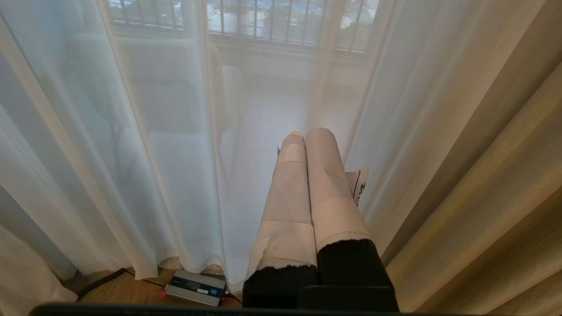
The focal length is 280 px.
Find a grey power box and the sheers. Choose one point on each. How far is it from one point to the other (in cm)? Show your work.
Grey power box: at (195, 287), depth ~ 110.0 cm
Sheers: at (131, 153), depth ~ 71.8 cm
Difference in the image plane ~ 51.9 cm
Depth difference = 110.0 - 71.8 = 38.2 cm
Straight-line distance = sqrt(difference in the image plane**2 + depth difference**2) = sqrt(51.9**2 + 38.2**2) = 64.4 cm
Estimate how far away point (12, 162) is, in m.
0.674
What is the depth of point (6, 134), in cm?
61.9
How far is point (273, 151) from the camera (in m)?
0.658
